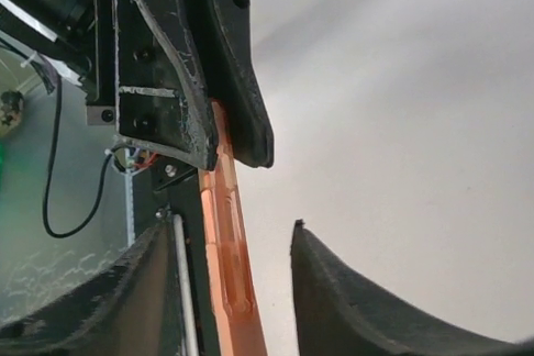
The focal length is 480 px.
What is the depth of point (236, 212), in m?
0.164
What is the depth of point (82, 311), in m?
0.082
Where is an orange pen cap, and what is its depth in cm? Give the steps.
Location: (235, 269)
Opposite edges: (205, 248), (246, 241)
Apparent size = √((246 − 205)² + (248 − 241)²) = 42 px
True size ≈ 1.5 cm
Distance from the camera = focal length × true size / apparent size = 480 × 1.5 / 42 = 17.1 cm
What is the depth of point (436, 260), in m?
0.374
